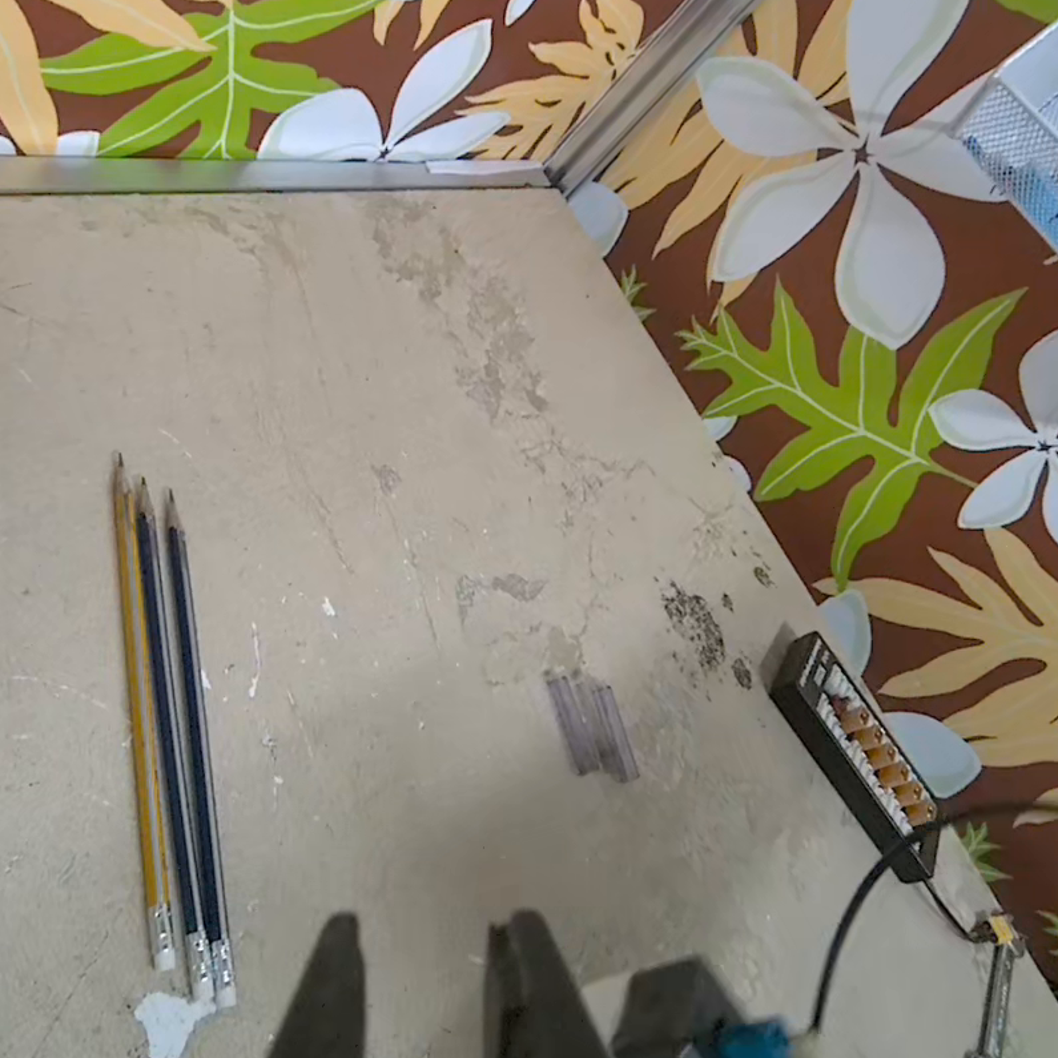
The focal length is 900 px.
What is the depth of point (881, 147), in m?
0.653
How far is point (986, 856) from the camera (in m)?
0.700
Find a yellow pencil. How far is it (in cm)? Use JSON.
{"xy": [131, 555], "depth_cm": 36.4}
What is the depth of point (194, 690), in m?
0.351
